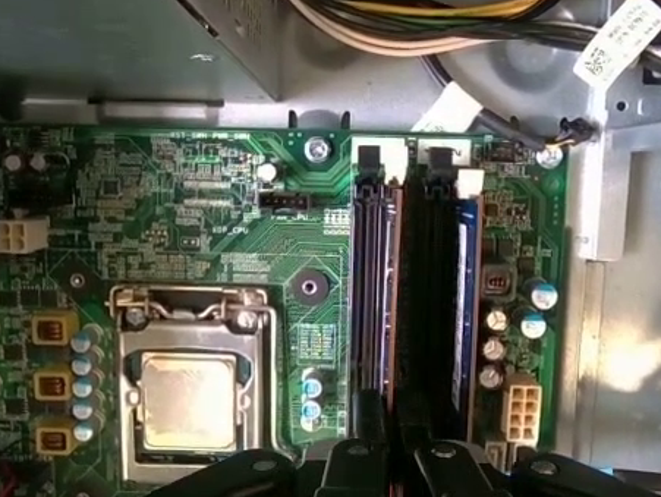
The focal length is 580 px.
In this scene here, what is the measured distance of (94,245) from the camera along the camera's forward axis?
186mm

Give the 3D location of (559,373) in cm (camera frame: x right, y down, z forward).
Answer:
(7.9, 4.3, 20.0)

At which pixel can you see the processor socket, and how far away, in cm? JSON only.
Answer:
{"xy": [186, 396], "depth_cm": 18.7}

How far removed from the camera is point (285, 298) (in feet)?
0.613

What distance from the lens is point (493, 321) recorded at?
174 millimetres

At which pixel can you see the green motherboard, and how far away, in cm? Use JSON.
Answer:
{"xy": [236, 214], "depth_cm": 18.4}

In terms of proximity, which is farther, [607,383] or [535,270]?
[607,383]

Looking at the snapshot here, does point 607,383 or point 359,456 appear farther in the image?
point 607,383

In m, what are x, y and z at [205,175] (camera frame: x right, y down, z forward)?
(-0.039, -0.023, 0.183)

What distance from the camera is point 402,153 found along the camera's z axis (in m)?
0.172

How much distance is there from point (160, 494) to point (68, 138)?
0.128m

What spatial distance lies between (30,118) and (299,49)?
3.55 inches

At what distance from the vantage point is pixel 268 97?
171mm

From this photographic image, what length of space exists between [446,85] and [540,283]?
0.224ft

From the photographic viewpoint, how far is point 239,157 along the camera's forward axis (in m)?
0.182

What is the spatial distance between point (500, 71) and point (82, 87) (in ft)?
0.420

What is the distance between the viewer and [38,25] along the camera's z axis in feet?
0.294

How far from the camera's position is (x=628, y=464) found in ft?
0.689
